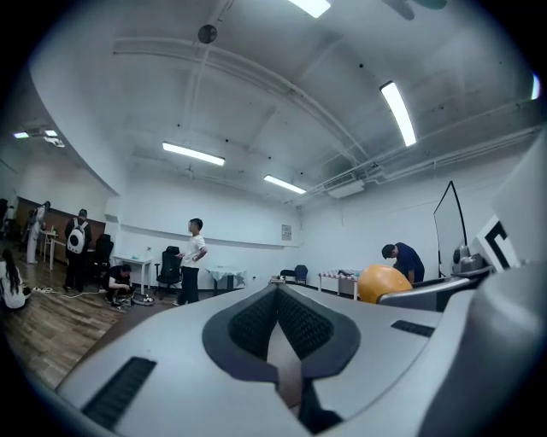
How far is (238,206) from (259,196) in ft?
2.933

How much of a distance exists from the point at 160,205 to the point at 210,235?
1695 mm

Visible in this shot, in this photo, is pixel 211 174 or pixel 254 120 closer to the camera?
pixel 254 120

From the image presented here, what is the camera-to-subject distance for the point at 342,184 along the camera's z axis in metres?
3.309

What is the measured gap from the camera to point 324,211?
455.6 cm

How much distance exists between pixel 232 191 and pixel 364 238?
4.338 metres

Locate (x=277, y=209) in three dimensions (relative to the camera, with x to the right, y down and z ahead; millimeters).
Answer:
(56, -369, 5008)

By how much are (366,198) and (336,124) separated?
2.356 meters

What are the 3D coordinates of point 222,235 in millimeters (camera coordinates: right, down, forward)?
(-1614, 517, 3747)

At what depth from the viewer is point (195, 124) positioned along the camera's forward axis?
2142 mm

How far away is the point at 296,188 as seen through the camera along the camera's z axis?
3.466m

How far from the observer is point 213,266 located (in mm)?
3267

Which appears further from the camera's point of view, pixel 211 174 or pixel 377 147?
pixel 211 174

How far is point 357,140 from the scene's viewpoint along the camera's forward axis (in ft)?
8.000

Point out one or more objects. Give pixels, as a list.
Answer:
- yellow exercise ball (384, 282)

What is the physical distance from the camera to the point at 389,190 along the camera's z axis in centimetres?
284.2

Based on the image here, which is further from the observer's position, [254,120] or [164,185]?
[164,185]

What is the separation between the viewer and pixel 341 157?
10.037ft
